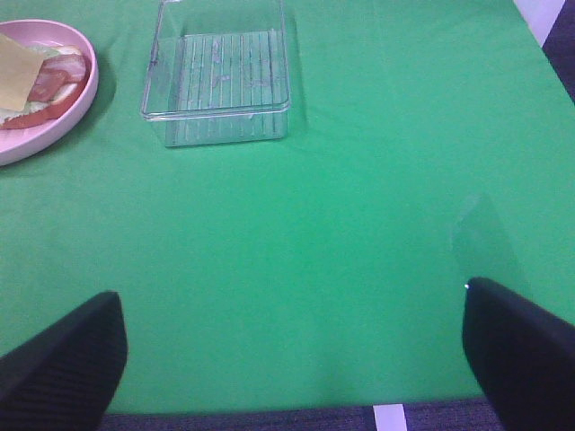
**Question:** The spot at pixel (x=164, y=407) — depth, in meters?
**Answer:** Estimated at 0.30 m.

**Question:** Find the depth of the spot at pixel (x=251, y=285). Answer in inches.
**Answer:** That's 14 in.

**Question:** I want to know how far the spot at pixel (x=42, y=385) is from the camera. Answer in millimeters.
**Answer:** Approximately 83 mm.

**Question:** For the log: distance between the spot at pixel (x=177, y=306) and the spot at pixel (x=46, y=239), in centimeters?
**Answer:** Roughly 13 cm.

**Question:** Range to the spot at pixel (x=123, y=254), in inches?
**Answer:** It's 15 in away.

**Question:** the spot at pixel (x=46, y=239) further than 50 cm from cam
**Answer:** No

